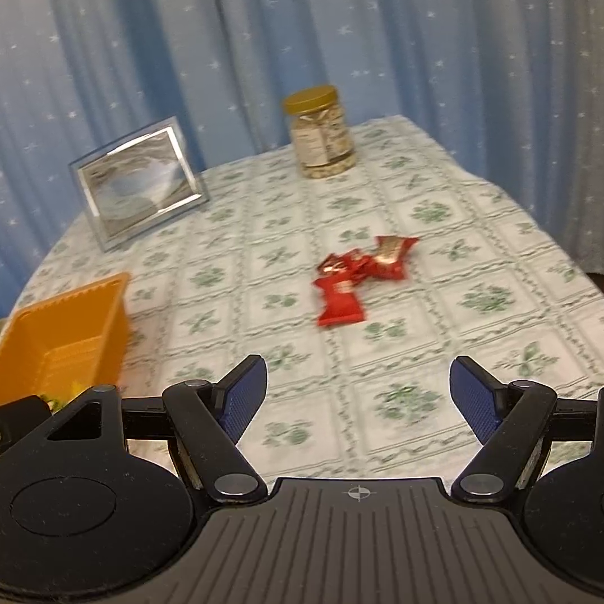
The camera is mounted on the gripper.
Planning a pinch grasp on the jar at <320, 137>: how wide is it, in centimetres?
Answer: 9
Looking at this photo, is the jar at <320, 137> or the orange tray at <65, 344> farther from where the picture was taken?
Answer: jar
